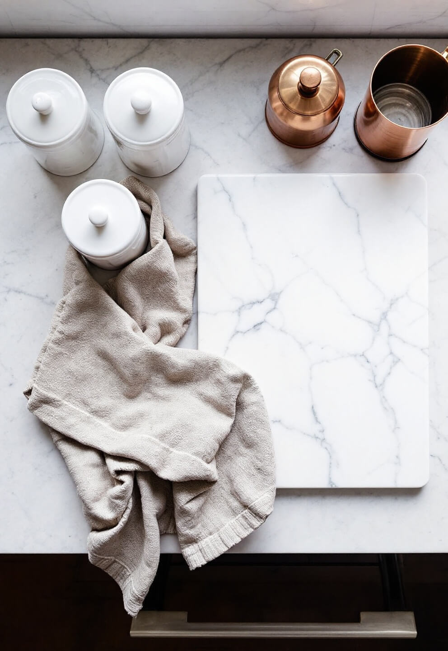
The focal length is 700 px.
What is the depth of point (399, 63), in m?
0.859
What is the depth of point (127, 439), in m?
0.821
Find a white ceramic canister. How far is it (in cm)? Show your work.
Pixel: (147, 121)
Opposite edges: (133, 69), (162, 176)
Span in pixels = sqrt((162 - 133)**2 + (176 - 69)**2) = 111 px
Actual span ~ 12.5 cm
Depth = focal length * actual span / span in pixels = 700 * 12.5 / 111 = 78.8 cm
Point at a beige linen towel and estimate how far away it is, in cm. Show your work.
Pixel: (151, 415)
Opposite edges: (125, 180), (190, 568)
Span in pixels = sqrt((190 - 125)**2 + (568 - 180)**2) = 393 px
Actual span ~ 46.9 cm
Depth = focal length * actual span / span in pixels = 700 * 46.9 / 393 = 83.5 cm
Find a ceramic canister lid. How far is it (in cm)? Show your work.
Pixel: (46, 107)
Opposite edges: (7, 116), (85, 98)
Span in pixels = sqrt((85 - 7)**2 + (116 - 98)**2) = 80 px
Actual span ~ 9.2 cm
Depth = focal length * actual span / span in pixels = 700 * 9.2 / 80 = 80.5 cm
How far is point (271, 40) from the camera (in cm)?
91.5
